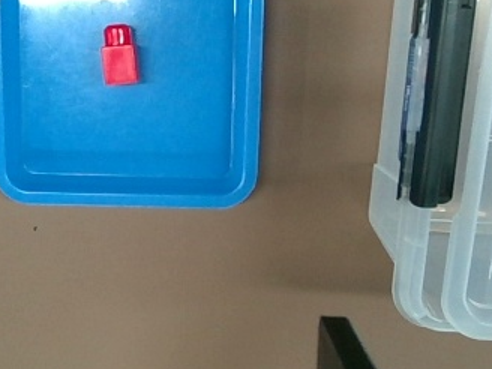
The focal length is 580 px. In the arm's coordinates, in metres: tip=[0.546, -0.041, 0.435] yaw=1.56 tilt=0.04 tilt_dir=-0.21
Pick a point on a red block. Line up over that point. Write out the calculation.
Red block: at (122, 54)
Going straight down, the gripper lands at: (177, 136)
Error right in the image: about -0.051 m
Error up in the image: about 0.083 m
Image right, in the arm's axes = (cos(yaw), sin(yaw)) = (cos(1.56), sin(1.56)) = (0.011, 1.000)
Image up, in the arm's axes = (-sin(yaw), cos(yaw)) = (-1.000, 0.011)
Move = error right * image right + error up * image up = -0.051 * (0.011, 1.000) + 0.083 * (-1.000, 0.011) = (-0.084, -0.050) m
Goal = tip + move = (0.546, -0.041) + (-0.084, -0.050) = (0.462, -0.091) m
Length of the move = sqrt((-0.084)^2 + (-0.050)^2) = 0.098 m
Lined up before moving (within 0.02 m)? 0.098 >= 0.02, so no
